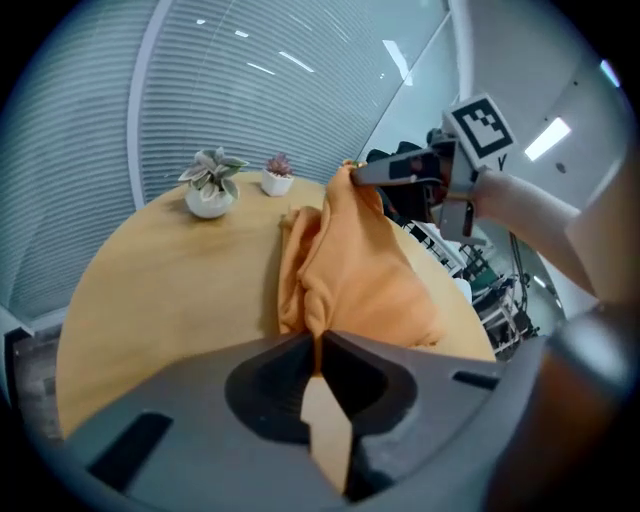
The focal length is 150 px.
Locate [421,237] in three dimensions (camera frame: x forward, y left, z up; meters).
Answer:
(2.044, -1.603, 0.287)

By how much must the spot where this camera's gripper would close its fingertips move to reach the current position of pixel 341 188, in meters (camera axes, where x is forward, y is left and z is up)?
(0.060, -0.021, 0.134)

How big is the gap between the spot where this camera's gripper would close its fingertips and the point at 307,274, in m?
0.047

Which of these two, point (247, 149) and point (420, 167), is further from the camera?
point (247, 149)

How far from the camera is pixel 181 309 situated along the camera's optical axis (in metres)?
0.097

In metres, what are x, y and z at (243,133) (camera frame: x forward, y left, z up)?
(0.423, 0.266, 0.444)

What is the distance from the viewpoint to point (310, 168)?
74.6 cm

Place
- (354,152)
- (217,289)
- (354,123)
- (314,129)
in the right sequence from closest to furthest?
(217,289) < (314,129) < (354,123) < (354,152)

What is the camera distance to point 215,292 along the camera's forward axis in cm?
12.3

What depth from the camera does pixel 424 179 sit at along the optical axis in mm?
133

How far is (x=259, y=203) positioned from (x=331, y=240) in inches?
7.35

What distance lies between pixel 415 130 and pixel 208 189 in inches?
66.88

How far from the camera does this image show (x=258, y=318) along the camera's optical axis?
12.7 cm

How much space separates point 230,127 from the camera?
0.379 metres

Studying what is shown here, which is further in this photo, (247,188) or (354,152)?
(354,152)

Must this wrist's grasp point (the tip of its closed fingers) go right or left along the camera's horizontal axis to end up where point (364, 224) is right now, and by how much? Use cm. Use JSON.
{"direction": "right", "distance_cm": 5.1}

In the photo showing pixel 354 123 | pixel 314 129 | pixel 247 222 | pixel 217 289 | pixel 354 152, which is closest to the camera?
pixel 217 289

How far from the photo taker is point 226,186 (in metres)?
0.152

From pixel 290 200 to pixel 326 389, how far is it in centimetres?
33.9

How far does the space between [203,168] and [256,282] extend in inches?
5.82

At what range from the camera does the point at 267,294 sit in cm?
14.9

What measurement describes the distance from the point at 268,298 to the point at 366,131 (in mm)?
1063

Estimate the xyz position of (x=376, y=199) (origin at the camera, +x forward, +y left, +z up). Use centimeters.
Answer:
(18.9, -8.0, 7.7)

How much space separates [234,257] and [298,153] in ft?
2.233

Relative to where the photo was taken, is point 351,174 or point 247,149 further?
point 247,149

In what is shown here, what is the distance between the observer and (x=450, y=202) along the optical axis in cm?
12.9
